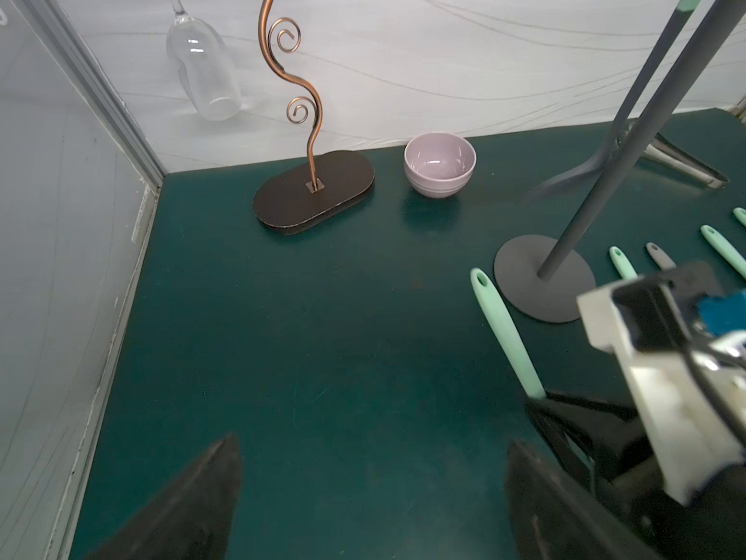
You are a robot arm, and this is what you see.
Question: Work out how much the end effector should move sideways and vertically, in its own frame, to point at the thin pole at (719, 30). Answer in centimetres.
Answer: Right by 23.3 cm and up by 12.9 cm.

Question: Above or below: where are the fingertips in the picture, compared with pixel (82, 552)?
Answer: Above.

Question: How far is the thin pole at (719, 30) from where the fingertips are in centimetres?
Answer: 33.2 cm.

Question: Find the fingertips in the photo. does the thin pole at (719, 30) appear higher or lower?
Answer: Higher.

